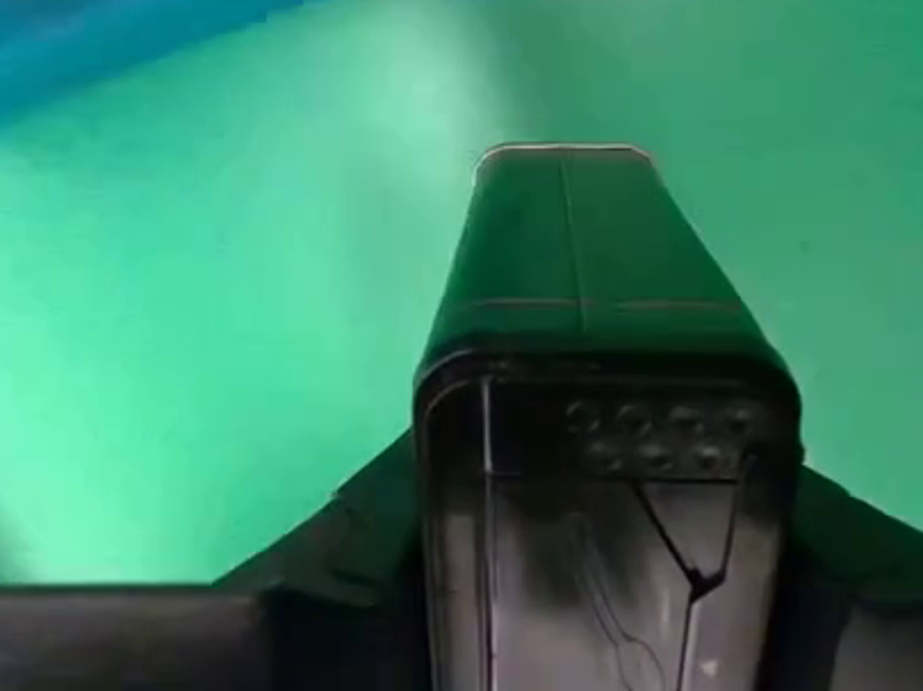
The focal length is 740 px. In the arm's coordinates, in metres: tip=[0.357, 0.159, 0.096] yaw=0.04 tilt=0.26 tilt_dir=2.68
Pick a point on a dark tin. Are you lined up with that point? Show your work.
Dark tin: pixel (605, 329)
Spot straight below the gripper: (560, 440)
Error right in the picture ≈ 0.009 m
Error up in the picture ≈ 0.028 m
Picture right, in the arm's axes = (cos(yaw), sin(yaw)) = (cos(0.04), sin(0.04)) = (0.999, 0.040)
Picture up, in the arm's axes = (-sin(yaw), cos(yaw)) = (-0.040, 0.999)
Move = error right · picture right + error up · picture up = 0.009 · (0.999, 0.040) + 0.028 · (-0.040, 0.999) = (0.008, 0.028) m
Goal = tip + move = (0.357, 0.159) + (0.008, 0.028) = (0.365, 0.187) m
Distance to move = √(0.008² + 0.028²) = 0.029 m
Lined up (within 0.02 m)? 0.029 ≥ 0.02, so no
